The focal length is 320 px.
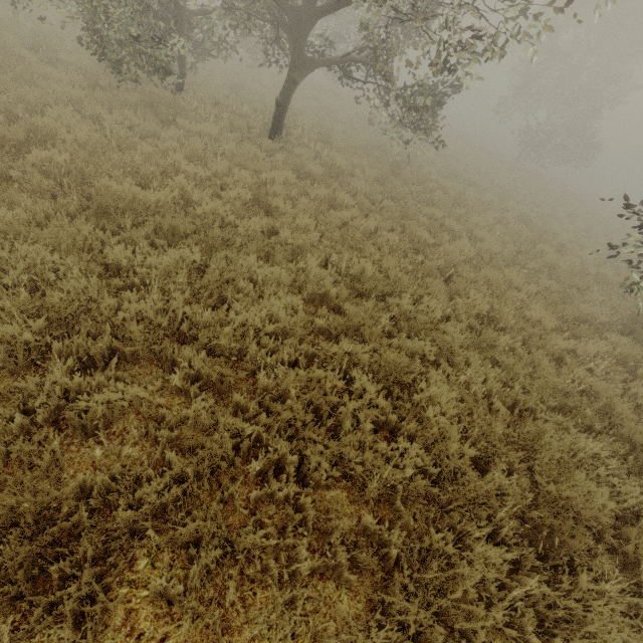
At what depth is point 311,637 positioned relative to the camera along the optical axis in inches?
96.0

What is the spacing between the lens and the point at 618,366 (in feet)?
21.2

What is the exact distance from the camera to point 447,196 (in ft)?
37.4

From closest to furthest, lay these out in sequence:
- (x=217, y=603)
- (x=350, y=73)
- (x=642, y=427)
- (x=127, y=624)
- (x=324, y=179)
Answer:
(x=127, y=624) < (x=217, y=603) < (x=642, y=427) < (x=324, y=179) < (x=350, y=73)

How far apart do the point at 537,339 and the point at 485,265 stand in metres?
2.80

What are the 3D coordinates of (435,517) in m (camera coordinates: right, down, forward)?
(1.19, 2.05, 3.36)

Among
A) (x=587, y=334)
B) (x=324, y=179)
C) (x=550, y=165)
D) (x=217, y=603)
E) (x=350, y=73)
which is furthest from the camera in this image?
(x=550, y=165)

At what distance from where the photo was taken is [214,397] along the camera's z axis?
3.65 metres

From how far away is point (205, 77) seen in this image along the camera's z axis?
575 inches

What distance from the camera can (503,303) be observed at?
21.3ft

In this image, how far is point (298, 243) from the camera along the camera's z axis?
586 cm

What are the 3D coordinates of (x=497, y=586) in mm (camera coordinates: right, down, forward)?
(1634, 2453, 2979)

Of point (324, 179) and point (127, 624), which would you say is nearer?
point (127, 624)

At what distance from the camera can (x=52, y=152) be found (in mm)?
5301

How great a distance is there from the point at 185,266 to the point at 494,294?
6194 mm

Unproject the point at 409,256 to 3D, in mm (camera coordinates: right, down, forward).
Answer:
(2076, -1531, 7594)

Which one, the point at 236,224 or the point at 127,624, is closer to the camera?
the point at 127,624

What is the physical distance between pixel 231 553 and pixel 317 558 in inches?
29.6

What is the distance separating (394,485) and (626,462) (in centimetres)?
385

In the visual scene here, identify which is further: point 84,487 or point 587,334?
point 587,334

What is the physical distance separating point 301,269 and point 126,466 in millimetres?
3818

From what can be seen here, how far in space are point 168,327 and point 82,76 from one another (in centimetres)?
1073

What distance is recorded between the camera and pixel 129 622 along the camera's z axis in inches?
86.7
